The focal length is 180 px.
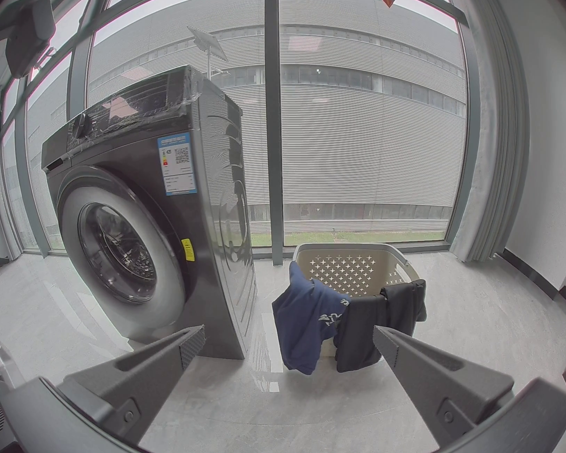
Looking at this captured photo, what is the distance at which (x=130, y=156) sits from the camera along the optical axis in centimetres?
28.2

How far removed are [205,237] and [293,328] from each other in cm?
31.4

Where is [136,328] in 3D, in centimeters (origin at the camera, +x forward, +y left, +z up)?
(50.7, 55.7, -37.5)

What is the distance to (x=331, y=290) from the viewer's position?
41.6cm

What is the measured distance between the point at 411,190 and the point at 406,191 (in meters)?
0.047

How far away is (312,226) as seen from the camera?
1224 mm

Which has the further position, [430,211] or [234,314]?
[430,211]

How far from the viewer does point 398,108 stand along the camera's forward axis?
91.7cm

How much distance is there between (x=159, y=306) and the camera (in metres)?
0.389

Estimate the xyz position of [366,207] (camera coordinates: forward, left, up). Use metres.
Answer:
(1.178, -0.572, 0.137)

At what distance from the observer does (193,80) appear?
0.822 feet

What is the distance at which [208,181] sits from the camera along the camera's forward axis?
1.147 ft

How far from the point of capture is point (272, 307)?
1.630 feet

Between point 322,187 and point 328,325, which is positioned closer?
point 328,325

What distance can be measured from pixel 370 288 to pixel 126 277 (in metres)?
0.924

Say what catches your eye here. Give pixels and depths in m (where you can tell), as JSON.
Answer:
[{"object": "grey curtain", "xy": [493, 143]}, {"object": "basket", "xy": [356, 255], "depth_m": 0.656}]

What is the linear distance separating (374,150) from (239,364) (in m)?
1.322

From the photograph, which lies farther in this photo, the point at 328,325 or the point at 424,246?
the point at 424,246
